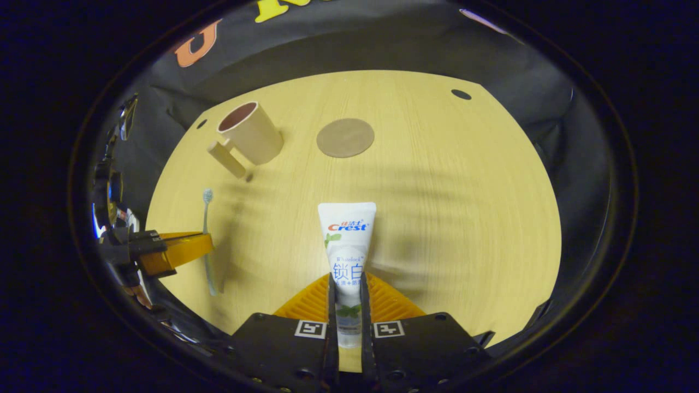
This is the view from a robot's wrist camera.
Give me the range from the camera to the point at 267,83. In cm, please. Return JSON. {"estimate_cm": 43}
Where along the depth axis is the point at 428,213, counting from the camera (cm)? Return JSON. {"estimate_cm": 19}
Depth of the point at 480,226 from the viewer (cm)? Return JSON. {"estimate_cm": 17}
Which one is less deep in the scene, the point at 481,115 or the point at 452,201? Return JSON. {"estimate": "point at 452,201"}
